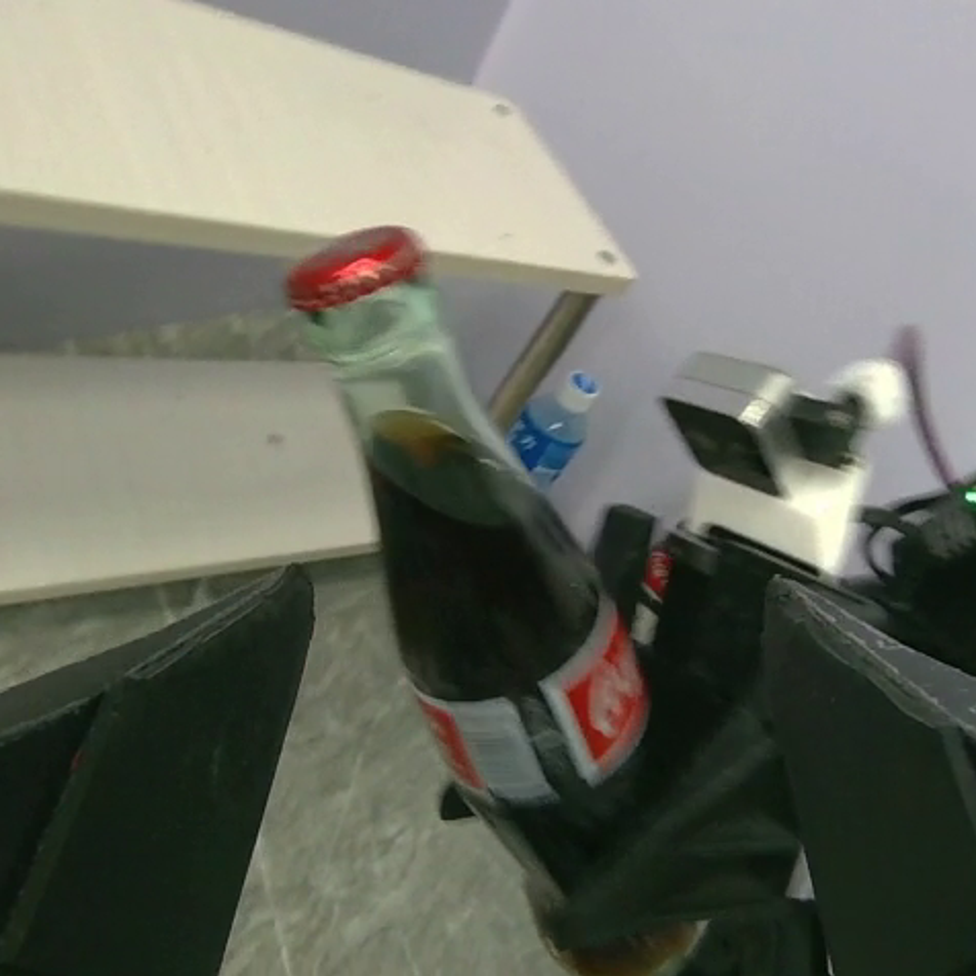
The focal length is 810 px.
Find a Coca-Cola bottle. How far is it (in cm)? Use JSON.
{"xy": [513, 640], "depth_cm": 18.4}
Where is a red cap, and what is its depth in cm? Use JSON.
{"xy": [368, 261], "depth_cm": 14.8}
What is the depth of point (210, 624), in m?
0.113
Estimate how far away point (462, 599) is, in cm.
17.8
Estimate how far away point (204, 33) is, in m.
0.430
